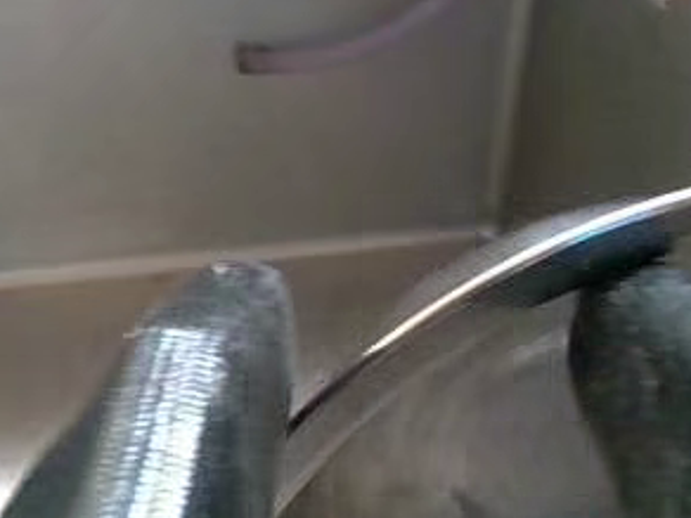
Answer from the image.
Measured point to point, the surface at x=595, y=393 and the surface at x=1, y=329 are 43.9 centimeters apart.
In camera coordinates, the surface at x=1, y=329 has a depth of 48.2 centimeters.
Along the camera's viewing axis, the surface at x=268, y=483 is 7.4 centimeters out.
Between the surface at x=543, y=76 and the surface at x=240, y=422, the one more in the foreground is the surface at x=240, y=422.
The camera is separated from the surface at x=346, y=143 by 49.0 centimeters.
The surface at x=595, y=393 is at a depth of 9.2 centimeters.
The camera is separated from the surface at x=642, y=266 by 9.5 centimeters.
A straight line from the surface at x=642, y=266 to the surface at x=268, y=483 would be 4.5 centimeters long.
